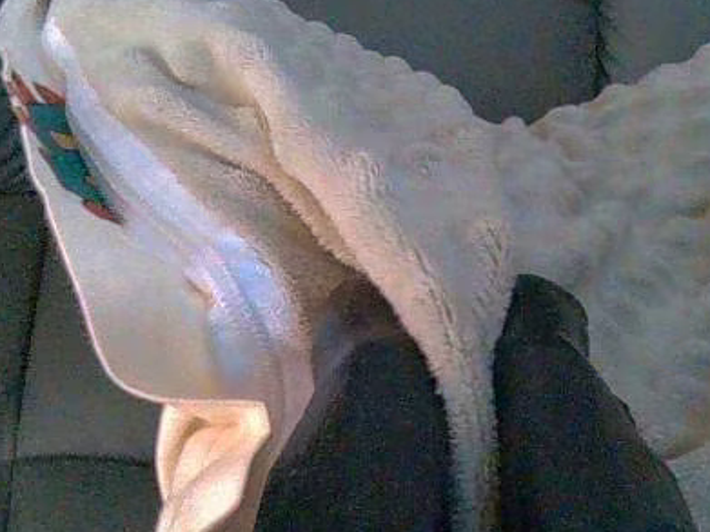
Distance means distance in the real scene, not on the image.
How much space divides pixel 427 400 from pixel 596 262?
0.200ft

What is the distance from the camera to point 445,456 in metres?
0.062

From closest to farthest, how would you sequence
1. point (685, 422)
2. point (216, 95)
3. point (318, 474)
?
point (318, 474)
point (685, 422)
point (216, 95)

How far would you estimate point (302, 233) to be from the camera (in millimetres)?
107

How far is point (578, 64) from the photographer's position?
653 mm

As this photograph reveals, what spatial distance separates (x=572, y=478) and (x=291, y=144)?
61mm

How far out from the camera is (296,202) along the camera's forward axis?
0.344 feet

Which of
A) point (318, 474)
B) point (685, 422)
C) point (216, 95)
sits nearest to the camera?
point (318, 474)

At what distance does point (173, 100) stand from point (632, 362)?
83mm

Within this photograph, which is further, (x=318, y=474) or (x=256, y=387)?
(x=256, y=387)

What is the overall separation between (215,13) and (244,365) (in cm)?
6.2

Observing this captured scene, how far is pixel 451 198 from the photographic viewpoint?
9.8 centimetres

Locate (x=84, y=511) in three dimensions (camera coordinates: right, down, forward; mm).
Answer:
(-152, 138, 416)

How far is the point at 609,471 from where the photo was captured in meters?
0.060

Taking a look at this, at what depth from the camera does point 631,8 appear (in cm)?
64.4

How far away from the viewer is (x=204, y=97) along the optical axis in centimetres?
12.3

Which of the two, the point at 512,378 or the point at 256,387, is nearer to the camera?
the point at 512,378

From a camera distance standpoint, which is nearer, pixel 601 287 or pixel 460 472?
pixel 460 472

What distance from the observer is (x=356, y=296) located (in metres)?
0.085

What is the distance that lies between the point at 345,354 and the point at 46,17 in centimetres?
11.8

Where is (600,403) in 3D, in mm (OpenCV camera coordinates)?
(22, 13, 65)

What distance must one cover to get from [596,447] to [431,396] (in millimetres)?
15

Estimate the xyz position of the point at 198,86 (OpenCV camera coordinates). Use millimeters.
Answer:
(-26, -30, 125)
